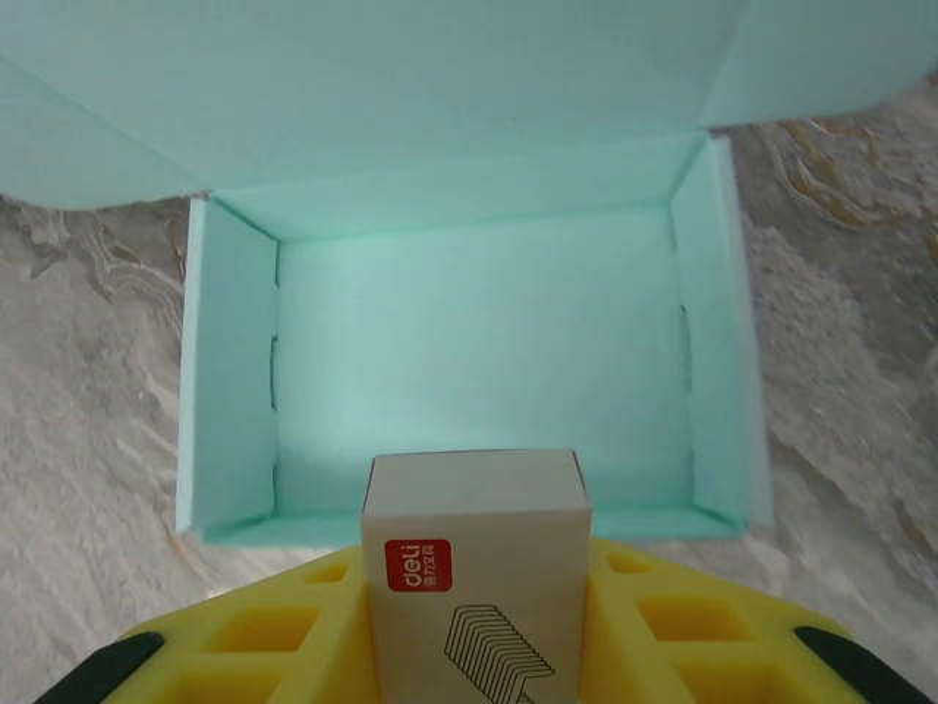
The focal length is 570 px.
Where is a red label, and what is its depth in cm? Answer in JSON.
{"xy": [418, 563], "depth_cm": 7.5}
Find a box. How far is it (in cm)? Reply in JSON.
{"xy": [477, 536], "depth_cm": 7.4}
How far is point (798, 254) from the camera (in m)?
0.181
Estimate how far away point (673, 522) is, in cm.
16.4
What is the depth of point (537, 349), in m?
0.191
